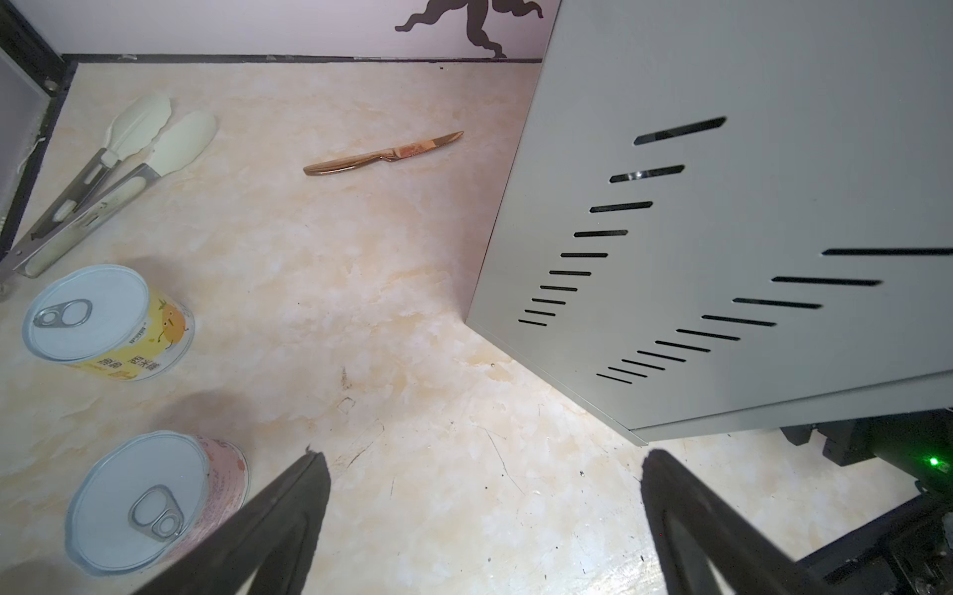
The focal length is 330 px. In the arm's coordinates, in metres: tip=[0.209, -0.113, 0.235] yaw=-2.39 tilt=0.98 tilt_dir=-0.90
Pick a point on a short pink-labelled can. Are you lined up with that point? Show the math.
Short pink-labelled can: at (154, 500)
Spot straight below the gripper: (445, 480)
Gap right in the image ≈ -0.185 m
Gap up in the image ≈ -0.009 m
Image right, in the arm's axes = (cos(yaw), sin(yaw)) = (cos(-2.39), sin(-2.39)) = (-0.731, -0.683)
Image up, in the arm's axes = (-sin(yaw), cos(yaw)) = (0.683, -0.731)
Move = gap right × image right + gap up × image up = -0.185 × (-0.731, -0.683) + (-0.009) × (0.683, -0.731) = (0.129, 0.133) m
Goal = tip + move = (0.209, -0.113) + (0.129, 0.133) = (0.338, 0.020) m
Distance to move = √(0.129² + 0.133²) = 0.185 m
Lined up (within 0.02 m)? 0.185 ≥ 0.02, so no
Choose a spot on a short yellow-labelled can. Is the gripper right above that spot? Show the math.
Short yellow-labelled can: at (108, 321)
Spot straight below the gripper: (445, 480)
Gap right in the image ≈ -0.259 m
Gap up in the image ≈ 0.099 m
Image right, in the arm's axes = (cos(yaw), sin(yaw)) = (cos(-2.39), sin(-2.39)) = (-0.731, -0.683)
Image up, in the arm's axes = (-sin(yaw), cos(yaw)) = (0.683, -0.731)
Move = gap right × image right + gap up × image up = -0.259 × (-0.731, -0.683) + 0.099 × (0.683, -0.731) = (0.257, 0.105) m
Goal = tip + move = (0.209, -0.113) + (0.257, 0.105) = (0.466, -0.008) m
Distance to move = √(0.257² + 0.105²) = 0.278 m
Lined up (within 0.02 m)? 0.278 ≥ 0.02, so no
